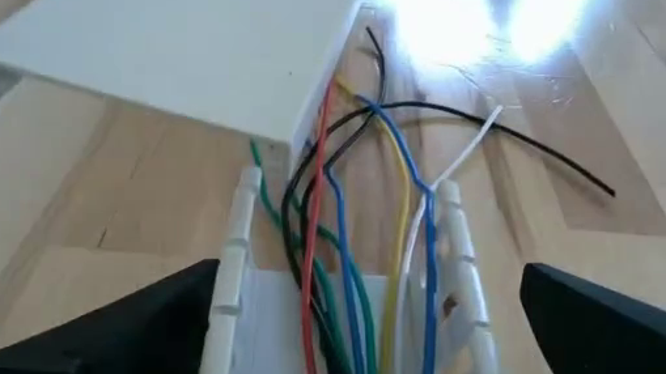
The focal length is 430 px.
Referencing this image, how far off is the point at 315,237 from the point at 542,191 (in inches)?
3.80

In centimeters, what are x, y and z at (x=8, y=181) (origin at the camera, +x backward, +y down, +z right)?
(-15.3, -0.2, -11.7)

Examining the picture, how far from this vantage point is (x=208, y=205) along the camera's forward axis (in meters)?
0.153

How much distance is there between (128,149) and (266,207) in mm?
62

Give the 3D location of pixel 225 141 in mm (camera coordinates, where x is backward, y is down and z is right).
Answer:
(-174, -18, -44)

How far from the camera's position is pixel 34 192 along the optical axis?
0.494ft

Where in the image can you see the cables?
(343, 246)

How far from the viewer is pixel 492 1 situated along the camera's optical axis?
0.285 metres

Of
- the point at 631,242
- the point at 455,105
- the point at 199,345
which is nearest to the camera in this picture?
the point at 199,345

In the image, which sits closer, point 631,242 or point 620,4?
point 631,242

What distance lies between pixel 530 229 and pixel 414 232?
0.047 meters

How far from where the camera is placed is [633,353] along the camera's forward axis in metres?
0.070

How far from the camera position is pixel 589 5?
29.6cm

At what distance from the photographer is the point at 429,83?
0.214 m

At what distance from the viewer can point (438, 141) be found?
185 millimetres

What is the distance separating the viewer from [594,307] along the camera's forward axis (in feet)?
0.259

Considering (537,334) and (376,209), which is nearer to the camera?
(537,334)

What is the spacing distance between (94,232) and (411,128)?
13.1 cm
